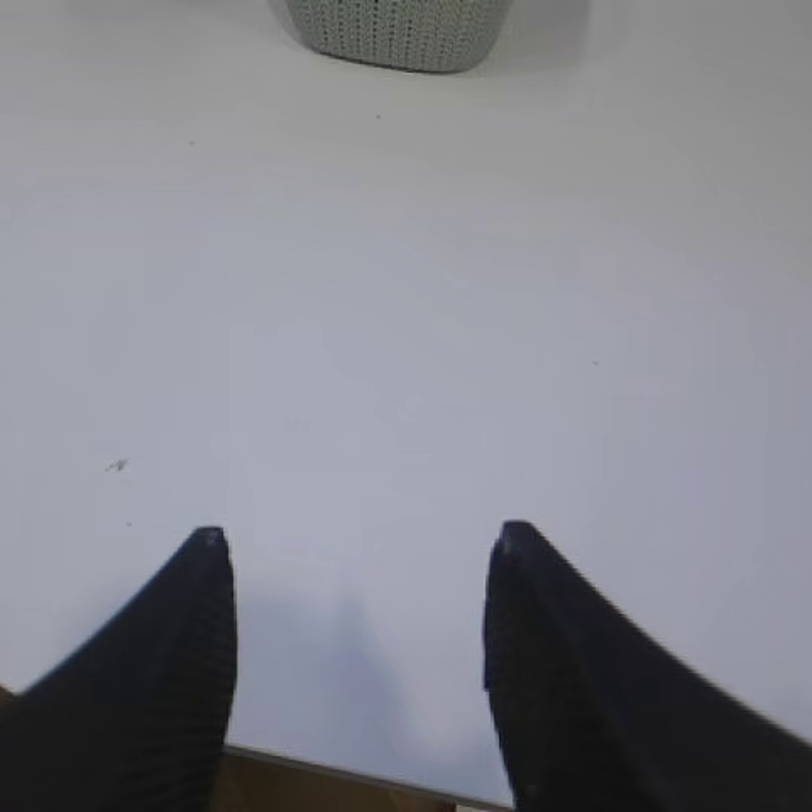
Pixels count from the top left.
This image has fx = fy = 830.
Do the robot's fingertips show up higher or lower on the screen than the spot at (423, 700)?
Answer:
Higher
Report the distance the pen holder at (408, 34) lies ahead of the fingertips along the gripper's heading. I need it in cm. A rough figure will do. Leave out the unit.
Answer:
42
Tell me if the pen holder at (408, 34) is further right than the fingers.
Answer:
Yes
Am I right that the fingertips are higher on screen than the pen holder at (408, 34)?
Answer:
No
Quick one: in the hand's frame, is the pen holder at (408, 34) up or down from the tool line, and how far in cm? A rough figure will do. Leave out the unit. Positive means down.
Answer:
-5
